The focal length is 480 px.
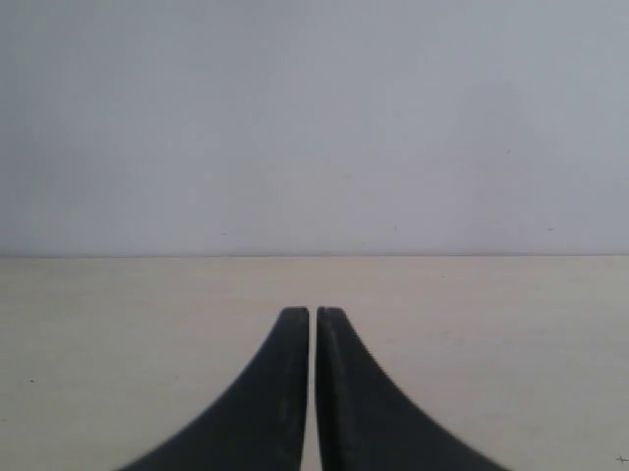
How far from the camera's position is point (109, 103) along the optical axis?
2.001ft

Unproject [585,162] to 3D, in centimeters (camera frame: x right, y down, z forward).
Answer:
(39.2, -7.4, 70.3)

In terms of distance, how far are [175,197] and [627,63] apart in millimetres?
632

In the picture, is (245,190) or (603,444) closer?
(603,444)

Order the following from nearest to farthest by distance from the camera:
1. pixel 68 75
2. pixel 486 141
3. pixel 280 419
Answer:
pixel 280 419, pixel 68 75, pixel 486 141

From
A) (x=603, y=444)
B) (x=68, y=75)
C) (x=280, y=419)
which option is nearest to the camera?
(x=280, y=419)

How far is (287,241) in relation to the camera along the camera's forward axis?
714 mm

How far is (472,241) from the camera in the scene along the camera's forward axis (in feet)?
2.438

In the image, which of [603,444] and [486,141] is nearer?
[603,444]

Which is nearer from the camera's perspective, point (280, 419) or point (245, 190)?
point (280, 419)

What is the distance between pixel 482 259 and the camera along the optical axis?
73.8cm

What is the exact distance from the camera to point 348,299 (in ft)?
1.984

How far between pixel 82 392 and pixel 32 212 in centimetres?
32.5

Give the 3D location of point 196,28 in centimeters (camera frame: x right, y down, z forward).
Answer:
(-13.9, -22.1, 58.1)

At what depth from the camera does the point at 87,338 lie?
513mm

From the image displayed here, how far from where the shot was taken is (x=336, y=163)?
66.9 cm

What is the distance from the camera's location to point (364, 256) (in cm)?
72.9

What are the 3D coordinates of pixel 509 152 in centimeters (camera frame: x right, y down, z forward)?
(27.8, -8.6, 68.6)

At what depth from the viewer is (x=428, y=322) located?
563 mm

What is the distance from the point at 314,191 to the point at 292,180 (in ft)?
0.122

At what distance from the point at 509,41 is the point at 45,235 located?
2.203 feet

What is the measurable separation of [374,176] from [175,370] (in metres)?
0.369

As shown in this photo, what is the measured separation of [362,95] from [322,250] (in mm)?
235
